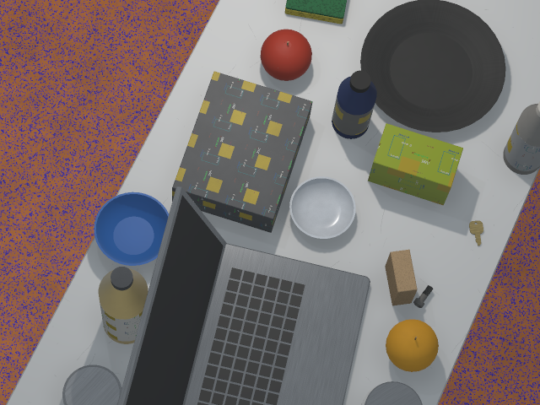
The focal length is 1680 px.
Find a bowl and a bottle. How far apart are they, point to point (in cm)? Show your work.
Bowl: at (322, 207), depth ≈ 254.0 cm
Bottle: at (122, 303), depth ≈ 229.8 cm
Gap across the image ≈ 30.9 cm
Depth gap = 254.0 - 229.8 = 24.2 cm
Total distance = sqrt(gap across the image^2 + depth gap^2) = sqrt(30.9^2 + 24.2^2) = 39.2 cm
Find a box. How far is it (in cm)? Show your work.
Location: (243, 150)
Opposite edges: (219, 216), (262, 86)
Span in the image = sqrt((262 - 219)^2 + (216 - 86)^2) = 137 px
True span ≈ 20.7 cm
Depth = focal length * true span / span in the image = 1680 * 20.7 / 137 = 253.8 cm
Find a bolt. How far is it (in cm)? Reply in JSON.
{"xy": [423, 297], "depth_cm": 249.1}
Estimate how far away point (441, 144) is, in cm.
250.4
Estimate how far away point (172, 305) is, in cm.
233.8
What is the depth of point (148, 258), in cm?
248.2
